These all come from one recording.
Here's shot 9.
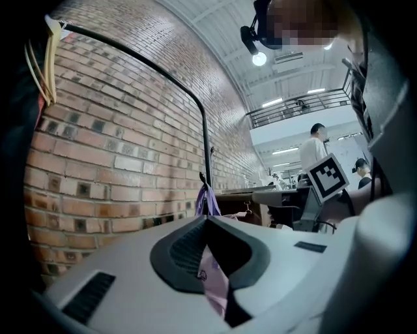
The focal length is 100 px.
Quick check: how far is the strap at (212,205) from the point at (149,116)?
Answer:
0.53 metres
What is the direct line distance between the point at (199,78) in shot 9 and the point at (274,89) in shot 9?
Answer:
5.63 metres
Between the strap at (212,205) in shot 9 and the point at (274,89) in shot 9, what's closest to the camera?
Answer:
the strap at (212,205) in shot 9
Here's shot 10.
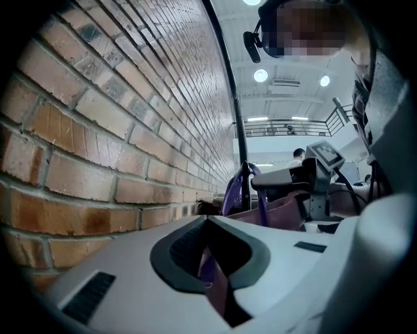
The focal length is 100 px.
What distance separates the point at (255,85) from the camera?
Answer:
3.80 metres
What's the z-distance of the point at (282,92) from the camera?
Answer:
3.74 metres
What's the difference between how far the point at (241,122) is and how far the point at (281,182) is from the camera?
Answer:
0.15 metres
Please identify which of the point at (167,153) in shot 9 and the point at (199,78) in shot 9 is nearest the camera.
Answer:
the point at (167,153) in shot 9
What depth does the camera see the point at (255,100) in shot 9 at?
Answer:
4.67 metres
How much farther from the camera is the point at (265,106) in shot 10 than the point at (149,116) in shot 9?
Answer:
4.34 metres
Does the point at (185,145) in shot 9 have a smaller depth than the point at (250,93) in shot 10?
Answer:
yes
